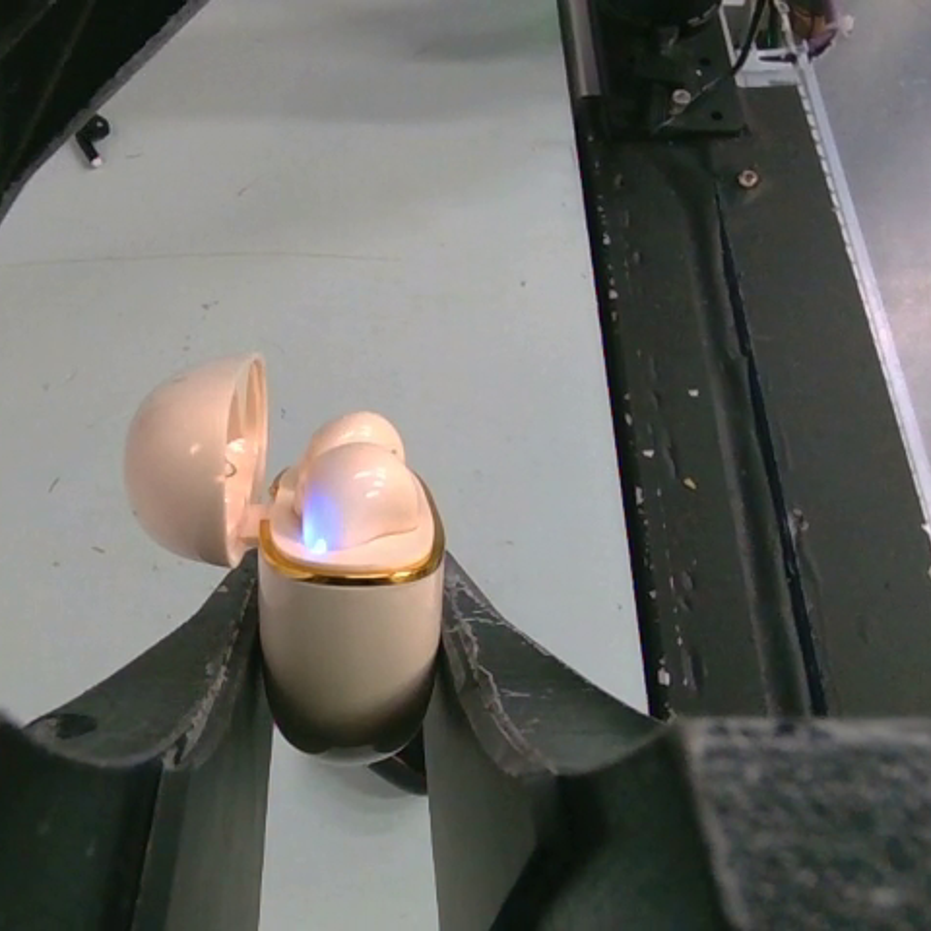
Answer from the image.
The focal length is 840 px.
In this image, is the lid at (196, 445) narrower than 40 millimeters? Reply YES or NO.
YES.
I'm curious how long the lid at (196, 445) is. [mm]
I'd guess 23 millimeters.
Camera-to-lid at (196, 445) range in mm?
95 millimeters, roughly.
